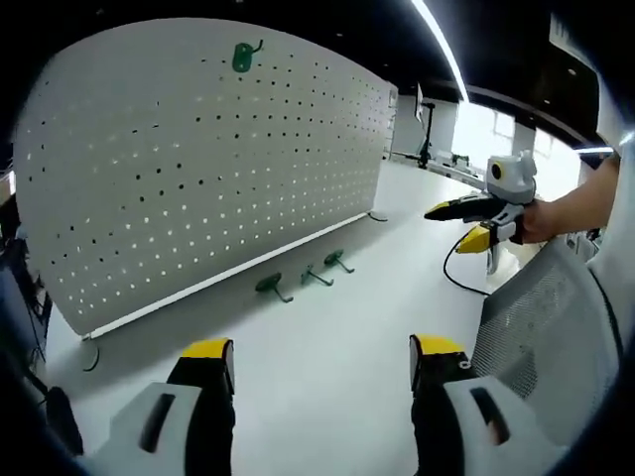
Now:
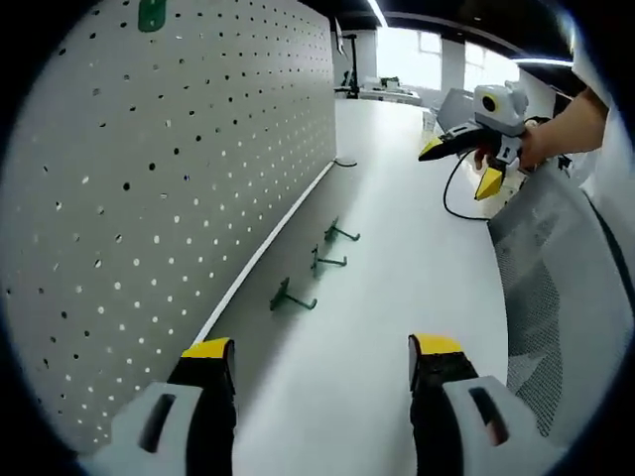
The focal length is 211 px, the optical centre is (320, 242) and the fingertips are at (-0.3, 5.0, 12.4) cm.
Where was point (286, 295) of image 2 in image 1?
[274, 286]
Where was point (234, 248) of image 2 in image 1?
[238, 244]
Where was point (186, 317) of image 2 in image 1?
[180, 271]
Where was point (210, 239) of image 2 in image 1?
[222, 228]
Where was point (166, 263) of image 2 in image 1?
[182, 225]
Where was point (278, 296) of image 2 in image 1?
[266, 283]
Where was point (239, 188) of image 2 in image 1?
[259, 202]
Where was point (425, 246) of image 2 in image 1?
[407, 295]
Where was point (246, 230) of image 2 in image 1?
[254, 236]
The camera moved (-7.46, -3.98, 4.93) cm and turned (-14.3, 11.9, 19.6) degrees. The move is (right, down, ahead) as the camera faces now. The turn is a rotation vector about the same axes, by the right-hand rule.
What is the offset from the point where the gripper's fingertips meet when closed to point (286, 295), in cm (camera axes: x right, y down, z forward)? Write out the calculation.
In image 1: (274, 286)
Lens distortion: small
Corrected for the turn = (274, 286) rotated by (14.3, -11.9, -19.6) degrees = (238, 255)
Parallax in x = 238 - 286 = -48 px
Pixels from centre = 238 - 320 = -82 px
Depth = (focal length · move right - pixels from centre · move ahead) / parallax = (211 · (-7.46) - (-82) · 4.93) / (-48) = (-1574.06 - (-404.26)) / (-48) = -1169.8 / (-48) = 24.4 cm
Right of the camera ≈ -4.0 cm
Down from the camera ≈ 6.3 cm
Offset = (right, down, depth) - fingertips = (-4.0, 6.3, 24.4) - (-0.3, 5.0, 12.4) = (-3.7, 1.3, 12.0) cm
If I closed now, would that point be between the fingertips? no
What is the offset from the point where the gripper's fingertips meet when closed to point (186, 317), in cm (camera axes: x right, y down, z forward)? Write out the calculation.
In image 1: (180, 271)
Lens distortion: too large to triangulate
Estimated depth ≈ 17.4 cm
Right of the camera ≈ -13.8 cm
Down from the camera ≈ 7.8 cm
Offset = (right, down, depth) - fingertips = (-13.8, 7.8, 17.4) - (-0.3, 5.0, 12.4) = (-13.5, 2.8, 5.0) cm
If I closed now, would that point be between the fingertips? no
